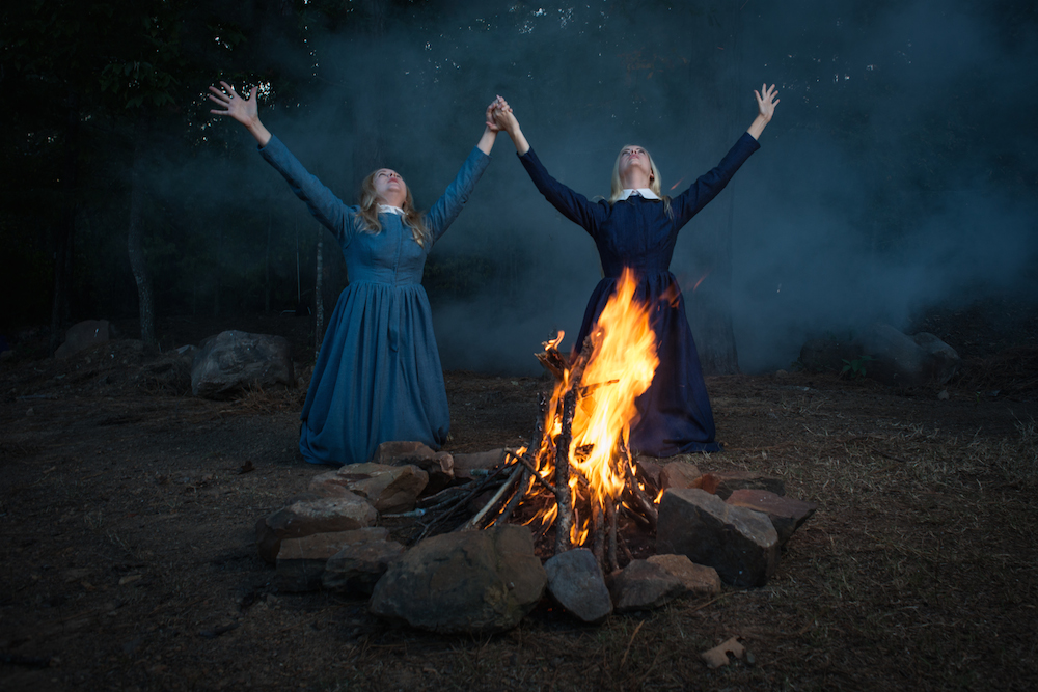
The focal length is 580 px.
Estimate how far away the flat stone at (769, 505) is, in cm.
188.8
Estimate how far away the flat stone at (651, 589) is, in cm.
155.8
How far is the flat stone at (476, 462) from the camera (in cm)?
274.4
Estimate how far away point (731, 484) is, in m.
2.143
